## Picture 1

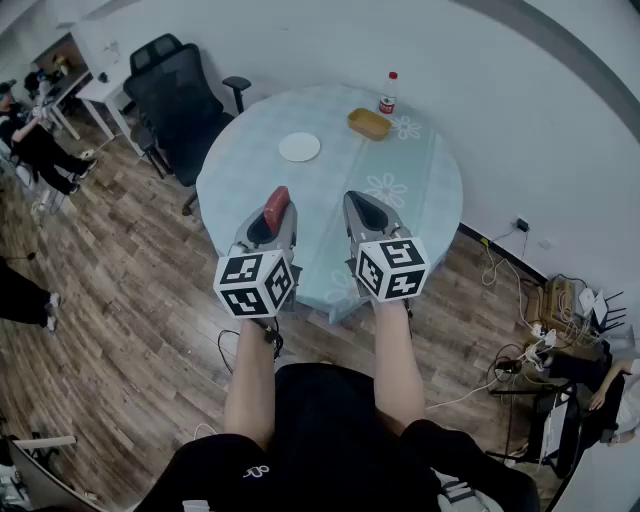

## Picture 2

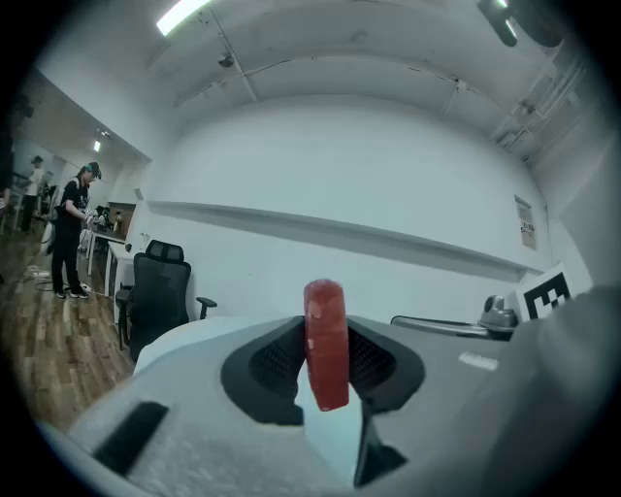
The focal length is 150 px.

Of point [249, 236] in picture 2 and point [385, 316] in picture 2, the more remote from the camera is point [249, 236] in picture 2.
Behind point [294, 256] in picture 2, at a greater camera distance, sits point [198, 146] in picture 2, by 27.1 cm.
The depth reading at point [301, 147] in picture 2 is 110.7 cm.
